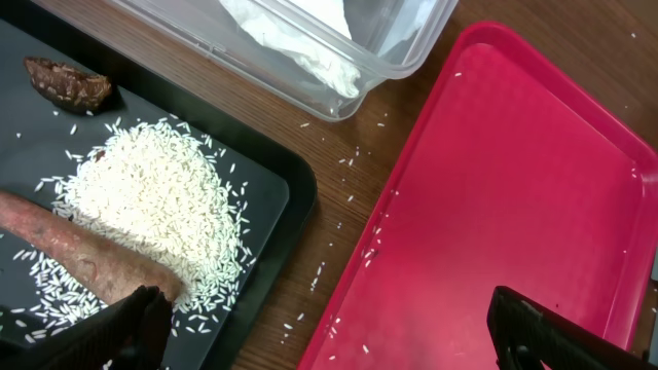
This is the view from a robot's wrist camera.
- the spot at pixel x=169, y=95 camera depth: 0.209 metres
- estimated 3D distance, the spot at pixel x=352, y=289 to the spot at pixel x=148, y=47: 0.229 metres
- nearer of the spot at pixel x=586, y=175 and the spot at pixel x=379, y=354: the spot at pixel x=379, y=354
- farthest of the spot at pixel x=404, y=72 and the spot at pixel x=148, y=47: the spot at pixel x=148, y=47
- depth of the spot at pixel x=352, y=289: 0.257 metres
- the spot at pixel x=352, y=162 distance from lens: 0.269 metres
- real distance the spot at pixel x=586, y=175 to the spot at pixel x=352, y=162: 0.260 metres
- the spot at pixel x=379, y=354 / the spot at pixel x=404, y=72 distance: 0.209 metres
